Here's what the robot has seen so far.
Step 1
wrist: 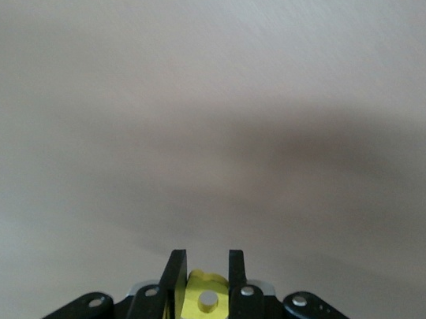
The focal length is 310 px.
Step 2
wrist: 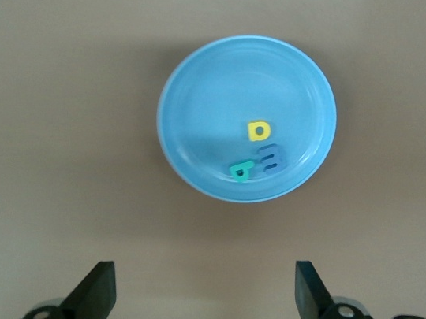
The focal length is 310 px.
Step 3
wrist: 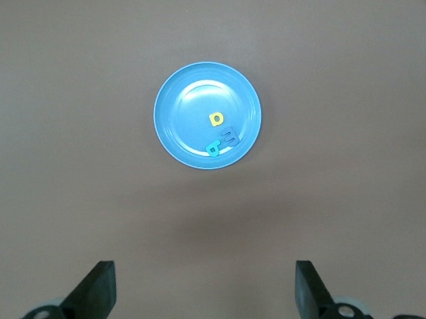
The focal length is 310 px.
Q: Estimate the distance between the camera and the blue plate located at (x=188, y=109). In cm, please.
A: about 57.4 cm
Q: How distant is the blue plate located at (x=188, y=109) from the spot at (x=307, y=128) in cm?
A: about 23.2 cm
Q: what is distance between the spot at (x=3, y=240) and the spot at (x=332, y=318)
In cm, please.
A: about 71.5 cm
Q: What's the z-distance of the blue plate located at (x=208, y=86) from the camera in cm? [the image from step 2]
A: about 33.2 cm
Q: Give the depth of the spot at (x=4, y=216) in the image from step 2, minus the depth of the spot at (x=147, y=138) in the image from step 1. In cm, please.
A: 24.0 cm
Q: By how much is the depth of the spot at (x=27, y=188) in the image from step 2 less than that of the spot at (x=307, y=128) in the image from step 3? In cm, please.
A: 17.3 cm
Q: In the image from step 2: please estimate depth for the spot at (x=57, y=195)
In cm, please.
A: about 41.3 cm
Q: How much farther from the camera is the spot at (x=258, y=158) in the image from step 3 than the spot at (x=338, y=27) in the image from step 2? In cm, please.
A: 29.0 cm
